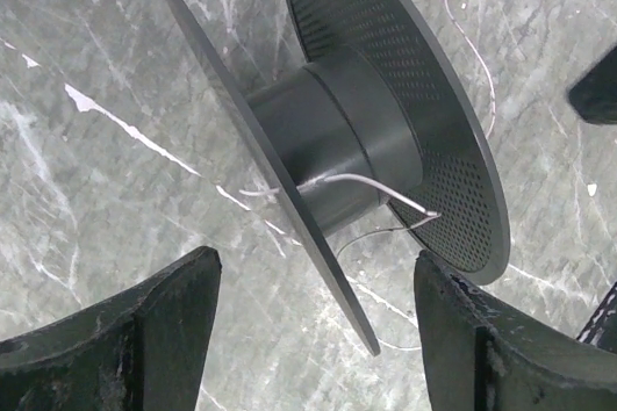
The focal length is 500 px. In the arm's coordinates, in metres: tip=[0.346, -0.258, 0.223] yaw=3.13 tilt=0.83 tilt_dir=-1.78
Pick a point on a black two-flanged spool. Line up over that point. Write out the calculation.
Black two-flanged spool: pixel (368, 116)
Spot straight below the gripper: (265, 199)
Offset right in the image ≈ 0.035 m
Offset up in the image ≈ 0.047 m
Image right, in the arm's axes = (cos(yaw), sin(yaw)) = (cos(3.13), sin(3.13)) = (-1.000, 0.012)
Image up, in the arm's axes = (-sin(yaw), cos(yaw)) = (-0.012, -1.000)
Move = offset right · image right + offset up · image up = 0.035 · (-1.000, 0.012) + 0.047 · (-0.012, -1.000) = (-0.036, -0.047) m
Target = tip + move = (0.346, -0.258) + (-0.036, -0.047) = (0.310, -0.305) m
Length of the move = √((-0.036)² + (-0.047)²) = 0.059 m
Already lined up (within 0.02 m)? 0.059 ≥ 0.02, so no
